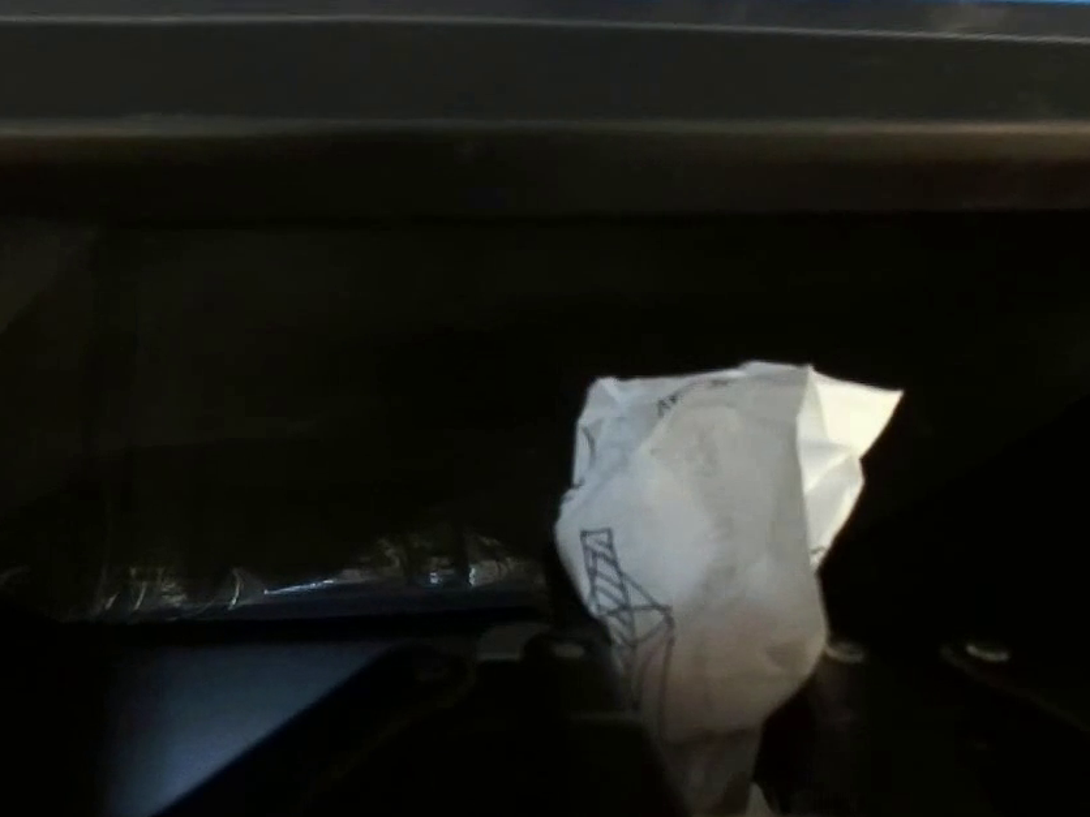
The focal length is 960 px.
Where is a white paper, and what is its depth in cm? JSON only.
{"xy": [708, 503], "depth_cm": 13.4}
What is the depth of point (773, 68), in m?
0.133
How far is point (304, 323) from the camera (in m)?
0.511
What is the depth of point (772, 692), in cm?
12.1
